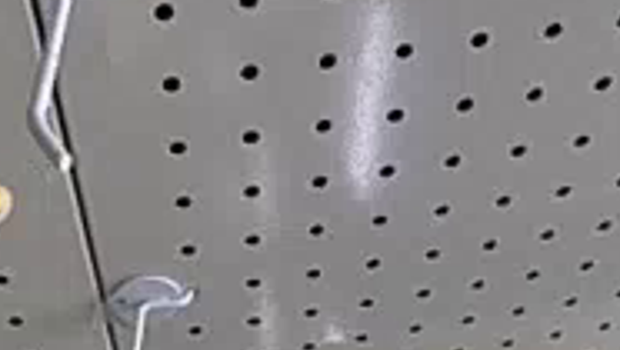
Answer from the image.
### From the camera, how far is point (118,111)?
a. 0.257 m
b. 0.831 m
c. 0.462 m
a. 0.257 m

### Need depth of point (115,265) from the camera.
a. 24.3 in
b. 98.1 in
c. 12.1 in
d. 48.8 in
c. 12.1 in

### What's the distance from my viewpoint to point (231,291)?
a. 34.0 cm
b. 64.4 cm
a. 34.0 cm

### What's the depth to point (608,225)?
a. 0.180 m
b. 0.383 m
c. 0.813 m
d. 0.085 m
b. 0.383 m

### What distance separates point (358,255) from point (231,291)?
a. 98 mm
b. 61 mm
b. 61 mm

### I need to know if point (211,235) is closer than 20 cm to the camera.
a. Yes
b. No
b. No

